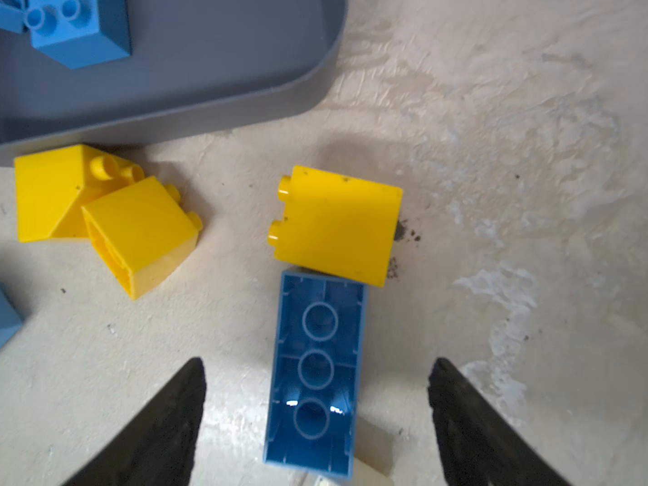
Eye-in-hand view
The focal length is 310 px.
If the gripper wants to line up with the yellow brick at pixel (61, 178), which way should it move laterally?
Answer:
left
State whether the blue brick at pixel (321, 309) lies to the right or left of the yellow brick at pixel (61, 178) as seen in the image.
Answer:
right
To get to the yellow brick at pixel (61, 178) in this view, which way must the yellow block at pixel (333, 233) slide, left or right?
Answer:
left
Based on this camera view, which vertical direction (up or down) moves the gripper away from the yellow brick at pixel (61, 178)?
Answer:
down
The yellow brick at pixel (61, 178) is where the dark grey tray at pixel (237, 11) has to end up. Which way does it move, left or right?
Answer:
left
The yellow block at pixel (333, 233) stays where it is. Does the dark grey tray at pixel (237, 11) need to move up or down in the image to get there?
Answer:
down
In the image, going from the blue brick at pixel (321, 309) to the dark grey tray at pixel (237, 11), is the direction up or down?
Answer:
up
